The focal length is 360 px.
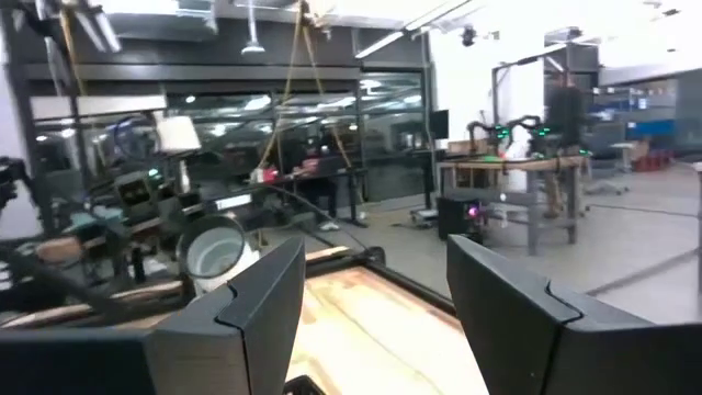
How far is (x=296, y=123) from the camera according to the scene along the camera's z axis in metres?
4.52

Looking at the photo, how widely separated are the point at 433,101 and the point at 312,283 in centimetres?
379.9

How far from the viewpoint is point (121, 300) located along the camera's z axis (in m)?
0.70

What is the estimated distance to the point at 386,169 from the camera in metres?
4.84

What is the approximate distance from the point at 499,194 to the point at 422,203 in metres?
1.70

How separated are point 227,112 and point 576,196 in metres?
3.79

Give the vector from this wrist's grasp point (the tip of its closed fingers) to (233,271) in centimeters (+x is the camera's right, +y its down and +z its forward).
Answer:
(-19.8, 10.0, 46.1)

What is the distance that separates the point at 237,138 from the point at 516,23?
3.59 m

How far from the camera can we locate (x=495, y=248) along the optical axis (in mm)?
3210

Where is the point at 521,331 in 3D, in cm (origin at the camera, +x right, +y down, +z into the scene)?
(3.3, 2.5, 6.7)

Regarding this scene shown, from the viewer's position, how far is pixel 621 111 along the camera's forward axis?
4.56m

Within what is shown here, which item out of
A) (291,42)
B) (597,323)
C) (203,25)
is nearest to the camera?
(597,323)

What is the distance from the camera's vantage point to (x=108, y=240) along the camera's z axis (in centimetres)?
53.9

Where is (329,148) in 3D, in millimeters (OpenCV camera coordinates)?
(-265, -636, 4657)

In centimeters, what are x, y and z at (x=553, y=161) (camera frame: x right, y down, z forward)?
(171.6, -30.1, 298.9)

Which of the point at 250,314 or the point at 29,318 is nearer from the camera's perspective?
the point at 250,314

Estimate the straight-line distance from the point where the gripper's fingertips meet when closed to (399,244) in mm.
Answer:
3578

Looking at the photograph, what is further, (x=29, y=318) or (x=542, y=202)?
(x=542, y=202)

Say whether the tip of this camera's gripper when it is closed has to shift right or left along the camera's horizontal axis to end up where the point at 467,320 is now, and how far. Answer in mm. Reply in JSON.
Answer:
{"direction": "right", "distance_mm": 19}

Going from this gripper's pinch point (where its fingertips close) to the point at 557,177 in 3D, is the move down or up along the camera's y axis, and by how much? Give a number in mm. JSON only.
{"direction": "up", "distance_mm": 206}

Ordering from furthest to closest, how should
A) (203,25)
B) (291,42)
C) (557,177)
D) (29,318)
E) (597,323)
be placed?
(291,42), (203,25), (557,177), (29,318), (597,323)

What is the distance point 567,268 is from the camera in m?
2.62

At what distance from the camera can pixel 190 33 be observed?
11.915 ft

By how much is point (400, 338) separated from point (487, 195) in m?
3.07

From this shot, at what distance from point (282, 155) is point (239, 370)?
448.2cm

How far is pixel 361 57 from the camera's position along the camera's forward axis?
4.70 meters

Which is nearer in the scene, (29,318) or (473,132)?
(29,318)
